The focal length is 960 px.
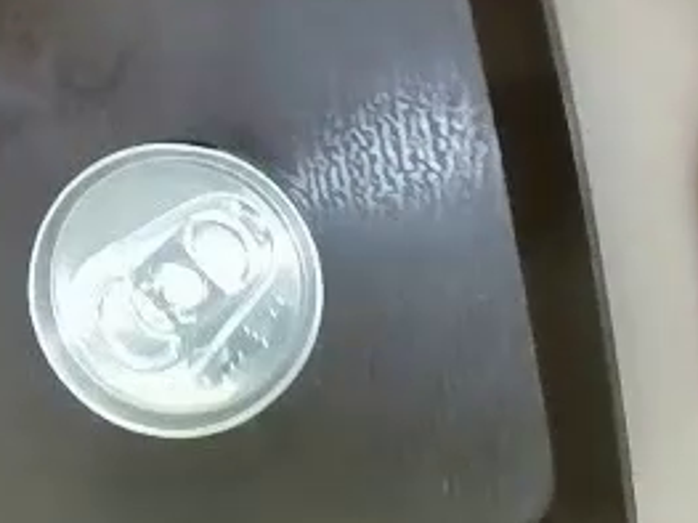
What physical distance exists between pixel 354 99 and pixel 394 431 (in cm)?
10.2

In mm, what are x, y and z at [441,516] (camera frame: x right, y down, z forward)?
(30, 81, 299)

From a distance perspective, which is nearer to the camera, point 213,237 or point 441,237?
point 213,237

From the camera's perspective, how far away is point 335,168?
0.283 metres

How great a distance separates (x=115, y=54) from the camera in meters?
0.276

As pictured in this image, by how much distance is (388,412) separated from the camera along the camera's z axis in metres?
0.293

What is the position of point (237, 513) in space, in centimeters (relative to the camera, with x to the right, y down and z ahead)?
(-3.5, 7.9, 29.6)

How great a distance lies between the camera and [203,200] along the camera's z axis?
0.531ft

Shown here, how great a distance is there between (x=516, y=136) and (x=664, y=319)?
0.248 feet

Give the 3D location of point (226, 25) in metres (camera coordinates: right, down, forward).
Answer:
(-0.036, -0.070, 0.276)

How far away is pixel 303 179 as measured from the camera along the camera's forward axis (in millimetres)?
283

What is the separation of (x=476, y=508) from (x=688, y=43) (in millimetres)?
162

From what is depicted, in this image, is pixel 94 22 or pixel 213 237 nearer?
pixel 213 237

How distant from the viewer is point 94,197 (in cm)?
16.1

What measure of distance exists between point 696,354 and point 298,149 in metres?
0.142

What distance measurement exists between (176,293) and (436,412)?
14.8 cm

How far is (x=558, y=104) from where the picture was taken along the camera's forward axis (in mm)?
267

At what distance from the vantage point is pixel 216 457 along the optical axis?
0.961 ft

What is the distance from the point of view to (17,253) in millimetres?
282

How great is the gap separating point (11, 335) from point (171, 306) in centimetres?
14.3
